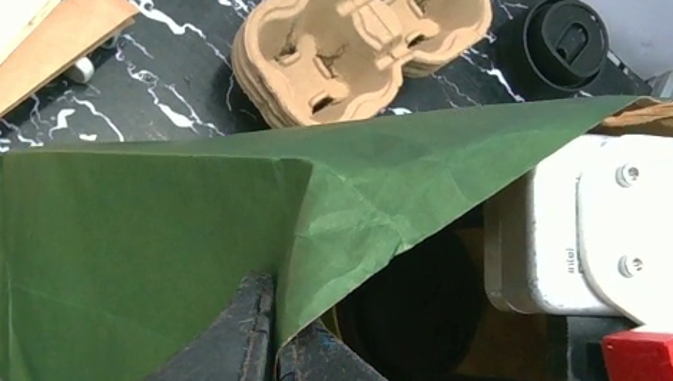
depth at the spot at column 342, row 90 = 47.3 cm.
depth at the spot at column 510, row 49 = 58.0 cm.
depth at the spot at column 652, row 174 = 14.4 cm.
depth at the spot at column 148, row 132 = 43.1 cm.
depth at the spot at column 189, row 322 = 16.1 cm.
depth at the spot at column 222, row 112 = 46.0 cm.
